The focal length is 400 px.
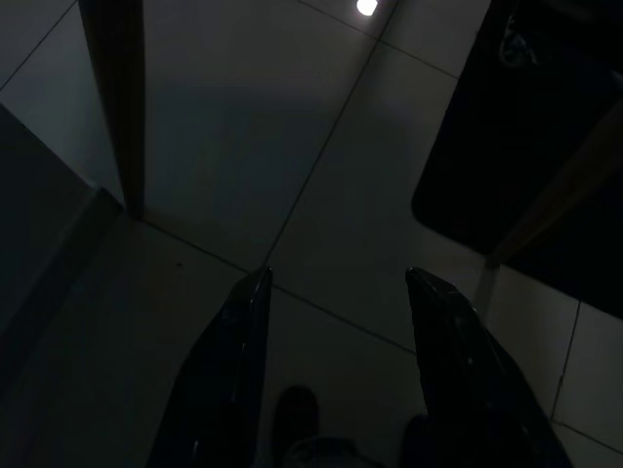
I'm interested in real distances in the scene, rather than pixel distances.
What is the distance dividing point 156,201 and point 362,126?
434 mm

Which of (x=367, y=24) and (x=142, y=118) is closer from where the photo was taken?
(x=142, y=118)

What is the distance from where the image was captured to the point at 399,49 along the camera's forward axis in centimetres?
89.0

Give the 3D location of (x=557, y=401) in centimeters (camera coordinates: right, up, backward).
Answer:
(45.5, -30.9, -72.9)

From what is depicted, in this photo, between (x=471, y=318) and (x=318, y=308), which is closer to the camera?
(x=471, y=318)

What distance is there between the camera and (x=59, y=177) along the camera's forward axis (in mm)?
534

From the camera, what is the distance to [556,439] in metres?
0.067

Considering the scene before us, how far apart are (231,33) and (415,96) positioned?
0.418 m

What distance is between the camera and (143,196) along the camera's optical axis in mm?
644

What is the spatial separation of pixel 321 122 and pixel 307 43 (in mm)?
196

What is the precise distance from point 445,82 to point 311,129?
1.086 ft

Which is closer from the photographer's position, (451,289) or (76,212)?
(451,289)

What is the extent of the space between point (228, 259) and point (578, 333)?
0.690 metres

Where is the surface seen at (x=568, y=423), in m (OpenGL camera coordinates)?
(0.470, -0.346, -0.719)

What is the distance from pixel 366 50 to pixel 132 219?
1.997 ft

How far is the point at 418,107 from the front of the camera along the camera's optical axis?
856 millimetres

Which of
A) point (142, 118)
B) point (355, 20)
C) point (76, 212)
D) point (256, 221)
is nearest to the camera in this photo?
point (142, 118)

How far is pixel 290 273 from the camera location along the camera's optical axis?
0.717m

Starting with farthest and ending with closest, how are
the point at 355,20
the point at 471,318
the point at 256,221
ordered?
the point at 355,20
the point at 256,221
the point at 471,318

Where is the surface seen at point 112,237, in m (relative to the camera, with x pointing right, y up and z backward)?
(-0.346, -0.007, -0.695)

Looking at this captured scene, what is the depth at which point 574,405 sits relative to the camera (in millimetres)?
730

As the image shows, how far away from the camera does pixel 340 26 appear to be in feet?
2.921

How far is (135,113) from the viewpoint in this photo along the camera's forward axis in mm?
442
